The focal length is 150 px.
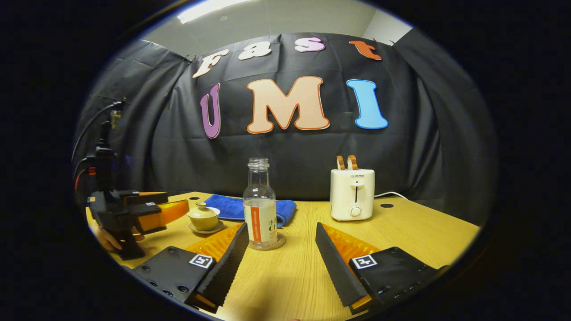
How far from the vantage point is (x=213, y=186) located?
745 millimetres

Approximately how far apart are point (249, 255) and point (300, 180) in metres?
0.448

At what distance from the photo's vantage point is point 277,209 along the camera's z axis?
42.2 centimetres

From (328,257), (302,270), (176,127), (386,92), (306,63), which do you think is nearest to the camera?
(328,257)

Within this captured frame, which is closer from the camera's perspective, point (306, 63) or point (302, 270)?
point (302, 270)

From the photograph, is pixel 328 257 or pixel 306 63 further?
pixel 306 63

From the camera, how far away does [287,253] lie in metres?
0.234

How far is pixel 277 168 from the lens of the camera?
0.645 m

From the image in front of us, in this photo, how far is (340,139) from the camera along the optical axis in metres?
0.575

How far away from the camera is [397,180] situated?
0.519m

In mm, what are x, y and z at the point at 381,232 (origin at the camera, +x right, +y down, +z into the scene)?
(241, 195, 265)

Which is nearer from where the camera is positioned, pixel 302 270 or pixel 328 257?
pixel 328 257

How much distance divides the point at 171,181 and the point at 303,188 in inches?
31.49

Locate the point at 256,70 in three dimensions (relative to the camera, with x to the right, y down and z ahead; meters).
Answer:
(-0.173, -0.610, 0.635)

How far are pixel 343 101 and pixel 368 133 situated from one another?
0.202m

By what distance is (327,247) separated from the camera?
101 millimetres

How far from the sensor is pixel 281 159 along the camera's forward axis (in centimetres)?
63.5

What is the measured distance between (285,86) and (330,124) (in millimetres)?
308

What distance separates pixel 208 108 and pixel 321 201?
2.730 feet

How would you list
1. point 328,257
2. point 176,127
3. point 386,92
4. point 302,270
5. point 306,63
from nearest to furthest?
point 328,257 → point 302,270 → point 386,92 → point 306,63 → point 176,127

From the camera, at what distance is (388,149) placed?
0.519 metres

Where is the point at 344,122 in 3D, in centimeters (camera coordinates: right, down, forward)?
(25.4, -20.9, 56.4)

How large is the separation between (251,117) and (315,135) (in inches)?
12.57
